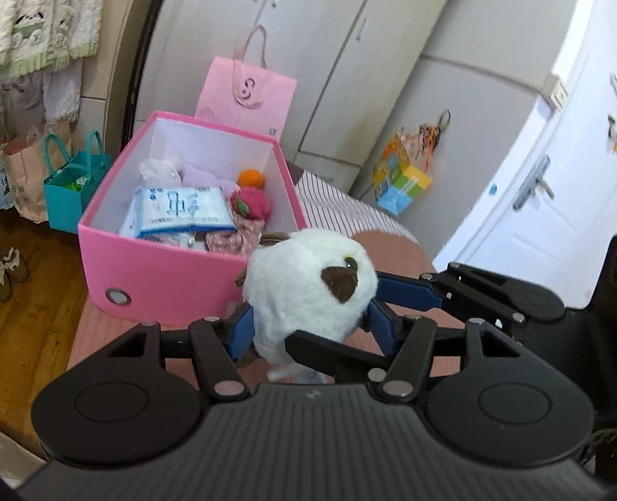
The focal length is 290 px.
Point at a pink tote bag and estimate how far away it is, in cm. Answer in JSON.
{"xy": [243, 96], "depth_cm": 87.6}
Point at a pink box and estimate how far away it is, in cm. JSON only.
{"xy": [172, 286], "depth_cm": 21.2}
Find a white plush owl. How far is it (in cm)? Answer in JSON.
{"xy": [311, 280], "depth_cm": 12.9}
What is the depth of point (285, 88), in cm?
91.8
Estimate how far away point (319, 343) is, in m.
0.110
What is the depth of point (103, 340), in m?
0.204
